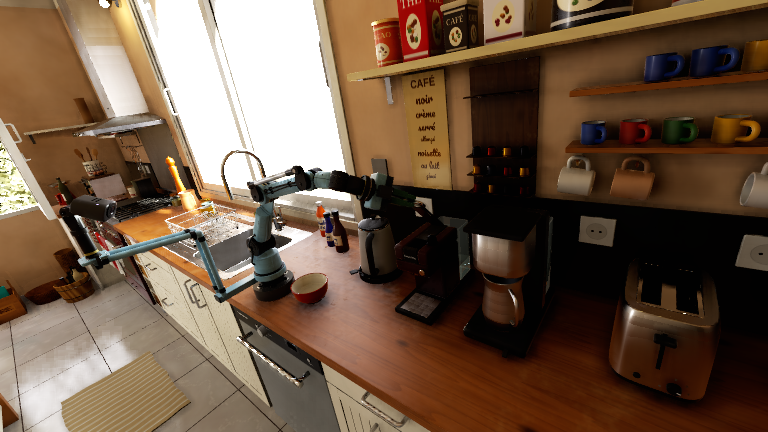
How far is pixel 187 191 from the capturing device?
8.268 ft

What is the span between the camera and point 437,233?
3.312 feet

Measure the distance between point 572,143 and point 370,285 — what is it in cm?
80.3

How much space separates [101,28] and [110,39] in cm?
8.2

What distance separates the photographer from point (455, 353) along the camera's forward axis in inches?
33.75

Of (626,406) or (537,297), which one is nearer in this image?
(626,406)

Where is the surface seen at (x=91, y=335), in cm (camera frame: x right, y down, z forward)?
(-249.0, 101.7, 272.1)

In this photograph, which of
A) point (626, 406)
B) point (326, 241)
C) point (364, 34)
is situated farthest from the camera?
point (326, 241)

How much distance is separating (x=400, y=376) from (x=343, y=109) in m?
1.04

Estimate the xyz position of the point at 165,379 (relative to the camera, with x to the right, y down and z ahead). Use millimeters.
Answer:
(-1450, 1085, 2120)

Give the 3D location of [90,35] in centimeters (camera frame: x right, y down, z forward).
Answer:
(-226.3, -139.2, 246.5)

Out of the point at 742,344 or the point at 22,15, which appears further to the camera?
the point at 22,15

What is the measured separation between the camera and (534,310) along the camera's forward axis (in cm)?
92.1

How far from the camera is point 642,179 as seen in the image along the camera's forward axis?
2.474 feet

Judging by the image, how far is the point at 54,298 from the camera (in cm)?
338.5

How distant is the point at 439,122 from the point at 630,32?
534 millimetres

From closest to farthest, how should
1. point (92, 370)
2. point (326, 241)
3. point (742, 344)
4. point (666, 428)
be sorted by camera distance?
point (666, 428)
point (742, 344)
point (326, 241)
point (92, 370)

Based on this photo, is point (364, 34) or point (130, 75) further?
point (130, 75)

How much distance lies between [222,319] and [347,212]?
0.82m

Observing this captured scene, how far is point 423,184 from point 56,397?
2826 mm

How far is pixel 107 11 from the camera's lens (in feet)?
8.27

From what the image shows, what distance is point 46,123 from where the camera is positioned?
11.217 feet

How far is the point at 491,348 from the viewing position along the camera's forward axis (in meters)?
0.85
